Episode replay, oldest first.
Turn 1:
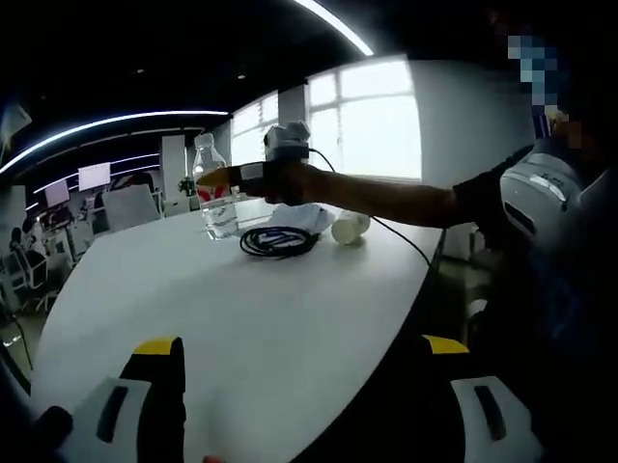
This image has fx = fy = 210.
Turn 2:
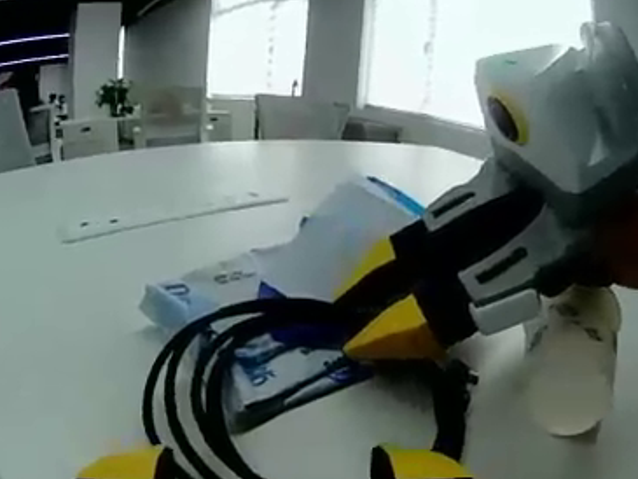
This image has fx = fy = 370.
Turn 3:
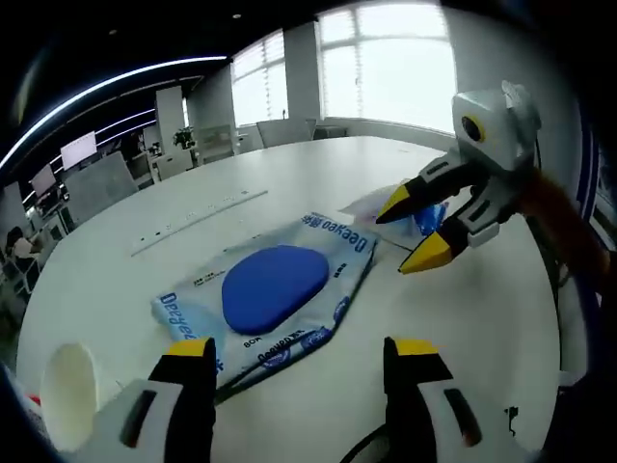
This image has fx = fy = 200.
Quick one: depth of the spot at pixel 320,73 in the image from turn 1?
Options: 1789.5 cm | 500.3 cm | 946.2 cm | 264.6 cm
264.6 cm
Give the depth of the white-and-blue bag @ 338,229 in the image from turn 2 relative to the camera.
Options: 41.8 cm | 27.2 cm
27.2 cm
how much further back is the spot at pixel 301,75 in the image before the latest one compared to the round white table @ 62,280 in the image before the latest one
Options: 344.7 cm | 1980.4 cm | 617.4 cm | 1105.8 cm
344.7 cm
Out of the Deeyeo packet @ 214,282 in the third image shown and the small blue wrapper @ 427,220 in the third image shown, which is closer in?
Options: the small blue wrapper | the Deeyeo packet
the Deeyeo packet
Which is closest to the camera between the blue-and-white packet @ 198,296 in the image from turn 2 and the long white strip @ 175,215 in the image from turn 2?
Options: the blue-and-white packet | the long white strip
the blue-and-white packet
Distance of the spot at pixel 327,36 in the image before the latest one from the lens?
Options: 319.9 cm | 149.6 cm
319.9 cm
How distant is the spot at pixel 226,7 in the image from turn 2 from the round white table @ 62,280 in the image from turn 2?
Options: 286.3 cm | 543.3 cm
543.3 cm
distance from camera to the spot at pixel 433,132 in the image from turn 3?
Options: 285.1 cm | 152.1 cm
152.1 cm
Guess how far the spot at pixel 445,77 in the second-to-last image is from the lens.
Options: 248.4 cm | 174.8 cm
248.4 cm
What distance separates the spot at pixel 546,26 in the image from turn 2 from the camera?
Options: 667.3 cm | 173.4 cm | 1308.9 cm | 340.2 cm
173.4 cm
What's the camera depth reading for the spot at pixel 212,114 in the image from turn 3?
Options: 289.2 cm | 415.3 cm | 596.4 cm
415.3 cm
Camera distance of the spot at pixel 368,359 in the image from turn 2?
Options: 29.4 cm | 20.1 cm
20.1 cm
